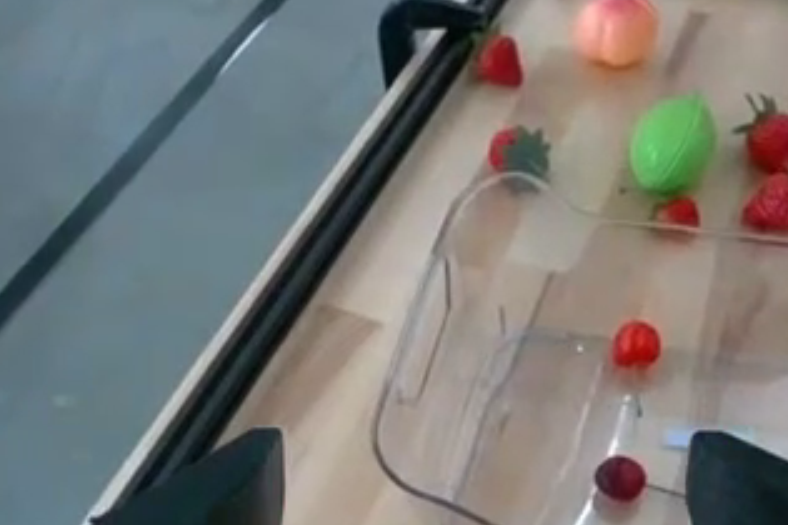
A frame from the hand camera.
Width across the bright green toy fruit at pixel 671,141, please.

47 millimetres.

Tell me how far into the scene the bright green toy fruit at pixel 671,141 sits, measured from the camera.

477 millimetres.

